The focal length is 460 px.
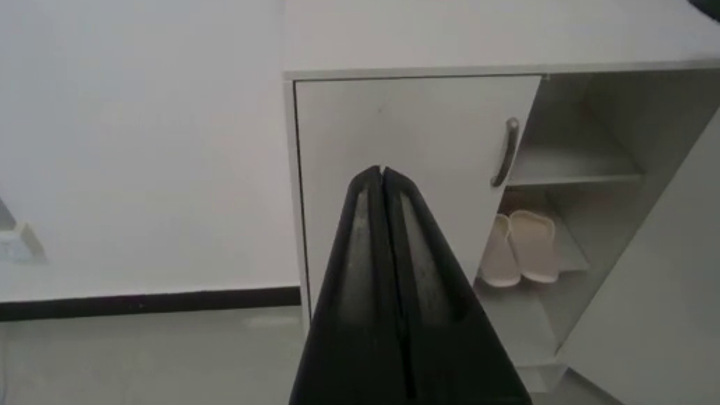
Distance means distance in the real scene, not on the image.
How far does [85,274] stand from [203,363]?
0.958 ft

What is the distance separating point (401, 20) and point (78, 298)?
870 mm

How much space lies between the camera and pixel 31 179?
0.715 m

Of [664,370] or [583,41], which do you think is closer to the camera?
[583,41]

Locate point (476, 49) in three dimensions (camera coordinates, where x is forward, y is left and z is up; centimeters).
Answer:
(40.4, -10.2, 13.4)

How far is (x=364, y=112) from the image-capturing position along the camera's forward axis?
0.392m

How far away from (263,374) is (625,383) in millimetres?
645

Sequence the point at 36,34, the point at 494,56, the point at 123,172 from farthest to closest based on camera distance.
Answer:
the point at 123,172
the point at 36,34
the point at 494,56

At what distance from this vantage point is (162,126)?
2.220 ft

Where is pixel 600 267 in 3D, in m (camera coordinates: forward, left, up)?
(0.707, -0.367, -0.099)

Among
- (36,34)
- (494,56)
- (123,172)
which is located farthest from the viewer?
(123,172)

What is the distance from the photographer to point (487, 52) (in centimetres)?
40.1

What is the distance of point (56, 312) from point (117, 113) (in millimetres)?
545

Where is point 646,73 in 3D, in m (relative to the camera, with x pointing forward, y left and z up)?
(0.585, -0.361, 0.163)

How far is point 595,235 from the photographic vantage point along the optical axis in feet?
2.364

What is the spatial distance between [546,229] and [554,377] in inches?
12.18

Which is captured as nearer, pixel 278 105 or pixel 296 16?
pixel 296 16

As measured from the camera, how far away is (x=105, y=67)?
60.5 cm

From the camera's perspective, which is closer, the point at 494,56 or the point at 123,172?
the point at 494,56

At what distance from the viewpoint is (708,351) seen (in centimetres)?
63.0

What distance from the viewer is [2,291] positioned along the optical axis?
891 millimetres

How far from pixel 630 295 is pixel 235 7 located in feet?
2.194

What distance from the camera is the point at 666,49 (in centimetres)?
43.2
